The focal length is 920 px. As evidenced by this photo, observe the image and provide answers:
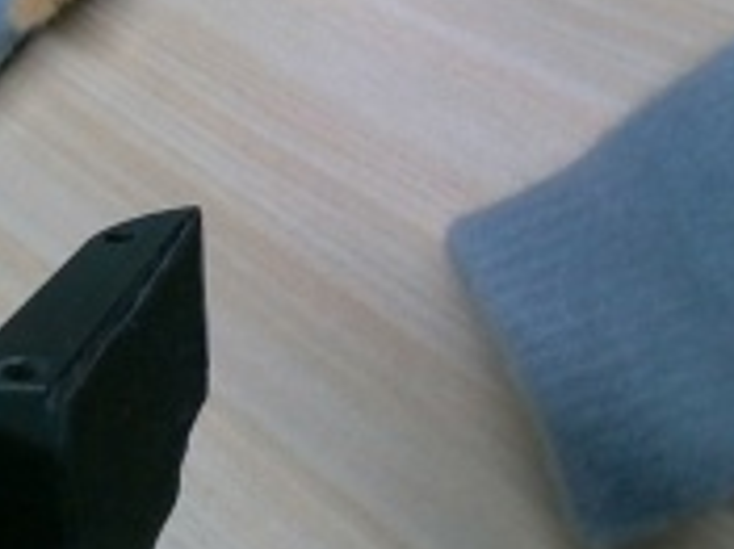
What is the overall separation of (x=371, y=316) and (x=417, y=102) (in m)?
0.043

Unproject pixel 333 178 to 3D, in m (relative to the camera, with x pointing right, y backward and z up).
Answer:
(-0.006, -0.174, 0.019)

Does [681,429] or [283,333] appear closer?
[681,429]

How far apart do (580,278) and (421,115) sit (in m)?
0.051

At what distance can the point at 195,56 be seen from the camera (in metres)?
0.190

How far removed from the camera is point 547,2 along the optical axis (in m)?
0.175

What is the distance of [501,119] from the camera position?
169mm

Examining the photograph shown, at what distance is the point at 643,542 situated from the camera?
0.142 m

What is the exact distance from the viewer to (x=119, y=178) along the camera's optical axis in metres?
0.185

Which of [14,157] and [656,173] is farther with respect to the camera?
[14,157]

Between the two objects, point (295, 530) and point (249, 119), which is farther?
point (249, 119)

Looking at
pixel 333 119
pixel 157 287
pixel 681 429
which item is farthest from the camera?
pixel 333 119

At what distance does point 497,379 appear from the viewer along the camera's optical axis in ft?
0.507

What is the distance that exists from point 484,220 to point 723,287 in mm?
39

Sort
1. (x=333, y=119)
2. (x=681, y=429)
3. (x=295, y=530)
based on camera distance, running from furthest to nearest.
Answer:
1. (x=333, y=119)
2. (x=295, y=530)
3. (x=681, y=429)

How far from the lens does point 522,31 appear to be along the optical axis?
17.4cm

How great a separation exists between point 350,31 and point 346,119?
0.80 inches

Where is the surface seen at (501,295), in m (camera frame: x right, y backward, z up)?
(0.021, -0.144, -0.003)

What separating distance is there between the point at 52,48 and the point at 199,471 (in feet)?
0.328

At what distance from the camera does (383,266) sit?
6.53 inches

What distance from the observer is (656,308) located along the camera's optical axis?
0.446ft

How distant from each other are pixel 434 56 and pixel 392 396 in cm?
6.7

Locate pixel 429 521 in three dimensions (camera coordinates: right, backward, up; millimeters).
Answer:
(10, -150, -39)
